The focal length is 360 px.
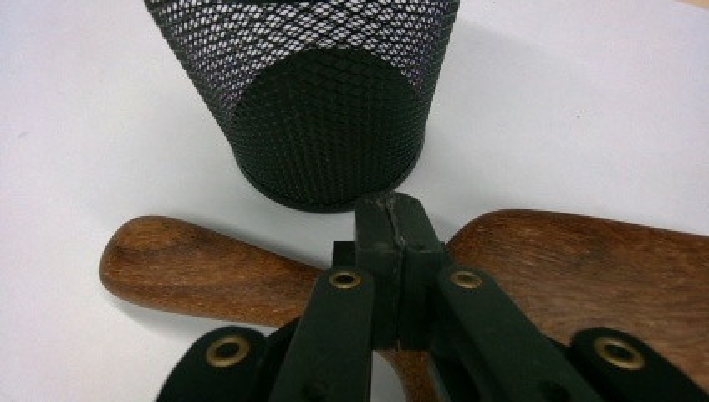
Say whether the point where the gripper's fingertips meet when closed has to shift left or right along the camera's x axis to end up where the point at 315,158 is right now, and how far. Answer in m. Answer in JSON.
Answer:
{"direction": "left", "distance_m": 0.020}

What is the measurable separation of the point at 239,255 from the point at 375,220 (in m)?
0.043

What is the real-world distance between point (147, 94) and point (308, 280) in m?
0.128

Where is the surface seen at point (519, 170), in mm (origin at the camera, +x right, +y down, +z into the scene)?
(68, -13, 148)

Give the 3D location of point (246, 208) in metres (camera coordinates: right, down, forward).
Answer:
(-0.042, 0.003, 0.143)

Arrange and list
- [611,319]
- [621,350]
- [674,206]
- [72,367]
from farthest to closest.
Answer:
[674,206]
[72,367]
[611,319]
[621,350]

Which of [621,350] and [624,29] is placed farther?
[624,29]

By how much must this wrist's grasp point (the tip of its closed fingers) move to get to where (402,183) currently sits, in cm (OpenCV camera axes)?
(1.1, -1.6, 3.5)

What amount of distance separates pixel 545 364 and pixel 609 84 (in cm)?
16.6

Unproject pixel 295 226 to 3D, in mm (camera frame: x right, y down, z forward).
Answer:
(-22, 10, 140)

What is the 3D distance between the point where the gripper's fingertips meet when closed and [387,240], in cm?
3.4

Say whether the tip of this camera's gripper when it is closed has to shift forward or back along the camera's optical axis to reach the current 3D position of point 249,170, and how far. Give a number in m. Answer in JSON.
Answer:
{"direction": "forward", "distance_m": 0.024}

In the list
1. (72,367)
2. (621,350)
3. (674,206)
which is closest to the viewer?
(621,350)

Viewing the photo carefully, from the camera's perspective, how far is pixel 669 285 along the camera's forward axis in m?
0.093

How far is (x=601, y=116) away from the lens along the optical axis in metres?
0.159

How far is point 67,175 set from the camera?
0.150m

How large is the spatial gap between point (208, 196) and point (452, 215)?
97 mm

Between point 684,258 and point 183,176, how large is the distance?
0.169 metres

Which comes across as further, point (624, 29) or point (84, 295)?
point (624, 29)

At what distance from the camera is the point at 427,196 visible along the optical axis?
14.4cm

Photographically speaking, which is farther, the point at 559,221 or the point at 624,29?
the point at 624,29

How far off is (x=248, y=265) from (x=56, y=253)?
0.090m

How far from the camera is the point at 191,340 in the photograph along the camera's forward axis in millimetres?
123

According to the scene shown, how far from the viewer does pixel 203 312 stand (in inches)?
3.88

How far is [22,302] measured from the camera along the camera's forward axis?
129 mm

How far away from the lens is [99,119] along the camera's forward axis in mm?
161

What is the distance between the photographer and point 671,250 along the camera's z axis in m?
0.098
